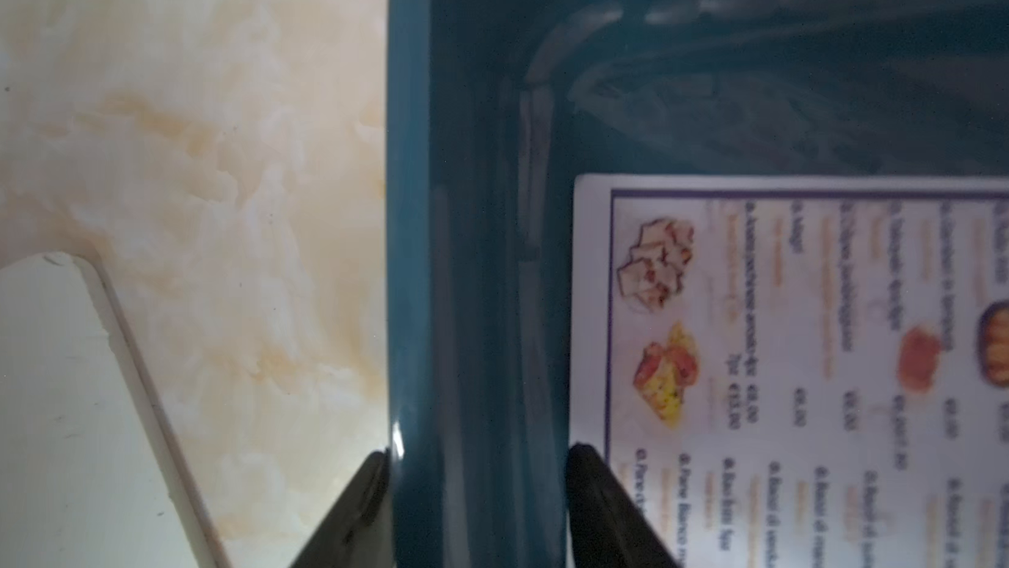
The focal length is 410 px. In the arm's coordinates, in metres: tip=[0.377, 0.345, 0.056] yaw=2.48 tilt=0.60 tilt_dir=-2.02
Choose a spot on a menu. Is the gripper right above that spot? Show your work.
Menu: at (861, 362)
Spot straight below the gripper: (501, 420)
Error right in the image ≈ 0.097 m
Error up in the image ≈ 0.024 m
Image right, in the arm's axes = (cos(yaw), sin(yaw)) = (cos(2.48), sin(2.48)) = (-0.789, 0.614)
Image up, in the arm's axes = (-sin(yaw), cos(yaw)) = (-0.614, -0.789)
Move = error right · image right + error up · image up = 0.097 · (-0.789, 0.614) + 0.024 · (-0.614, -0.789) = (-0.091, 0.041) m
New position = tip + move = (0.377, 0.345) + (-0.091, 0.041) = (0.286, 0.386) m
Length of the move = √((-0.091)² + 0.041²) = 0.100 m
Lined up (within 0.02 m)? 0.100 ≥ 0.02, so no
